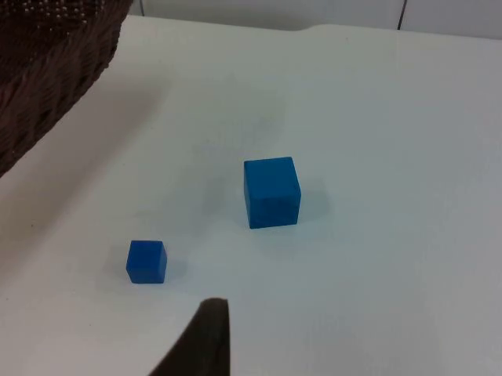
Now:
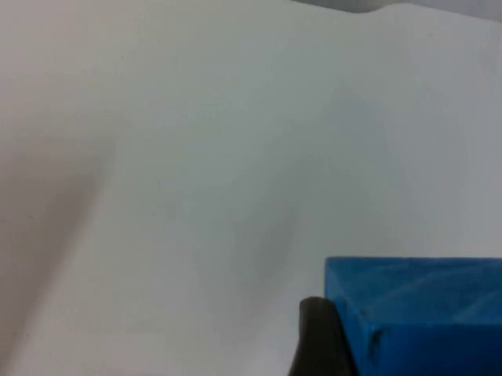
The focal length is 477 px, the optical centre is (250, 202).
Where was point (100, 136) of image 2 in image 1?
[98, 104]
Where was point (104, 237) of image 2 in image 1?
[101, 161]
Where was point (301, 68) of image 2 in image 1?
[250, 61]
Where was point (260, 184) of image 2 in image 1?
[223, 124]
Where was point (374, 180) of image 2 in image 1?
[308, 117]
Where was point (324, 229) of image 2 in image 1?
[273, 147]
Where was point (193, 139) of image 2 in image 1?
[170, 102]
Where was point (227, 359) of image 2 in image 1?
[203, 226]
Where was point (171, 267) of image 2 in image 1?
[155, 175]
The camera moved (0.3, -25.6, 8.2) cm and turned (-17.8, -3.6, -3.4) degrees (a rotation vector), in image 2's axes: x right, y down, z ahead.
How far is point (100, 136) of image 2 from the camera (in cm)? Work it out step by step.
Match in image 1: (98, 104)
Lens distortion: small
Without the rotation = (98, 104) rotated by (17.8, 3.6, 3.4) degrees = (125, -73)
Disparity in y = -73 - 136 = -209 px
Pixels from centre = -73 - 202 = -275 px
Depth = (focal length * move down - pixels from centre * move ahead) / disparity = (477 * (-25.6) - (-275) * 8.2) / (-209) = (-12211.2 - (-2255)) / (-209) = -9956.2 / (-209) = 47.6 cm
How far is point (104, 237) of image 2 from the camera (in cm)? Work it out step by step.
Match in image 1: (101, 161)
Lens distortion: small
Without the rotation = (101, 161) rotated by (17.8, 3.6, 3.4) degrees = (130, -4)
Disparity in y = -4 - 237 = -241 px
Pixels from centre = -4 - 202 = -206 px
Depth = (focal length * move down - pixels from centre * move ahead) / disparity = (477 * (-25.6) - (-206) * 8.2) / (-241) = (-12211.2 - (-1689.2)) / (-241) = -10522 / (-241) = 43.7 cm
